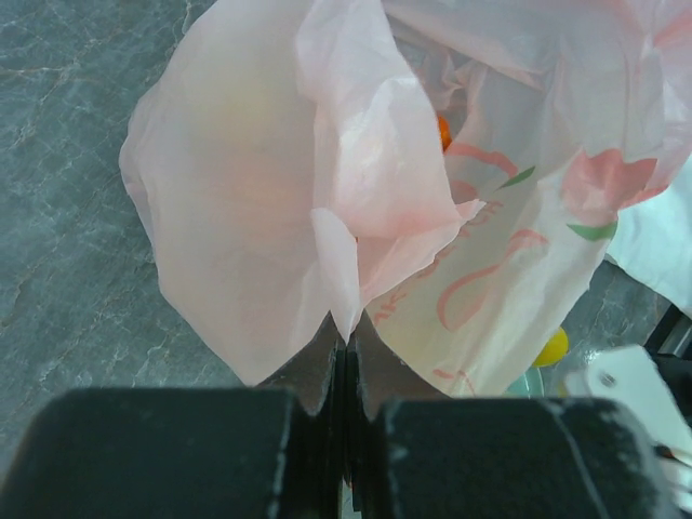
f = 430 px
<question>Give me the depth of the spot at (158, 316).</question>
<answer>approximately 14.1 inches</answer>
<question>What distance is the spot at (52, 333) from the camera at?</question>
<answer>approximately 13.3 inches</answer>
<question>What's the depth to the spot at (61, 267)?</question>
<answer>approximately 13.5 inches</answer>
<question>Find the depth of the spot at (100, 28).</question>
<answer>approximately 14.6 inches</answer>
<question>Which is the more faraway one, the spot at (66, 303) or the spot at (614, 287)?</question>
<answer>the spot at (614, 287)</answer>
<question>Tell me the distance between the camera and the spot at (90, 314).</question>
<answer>approximately 13.6 inches</answer>
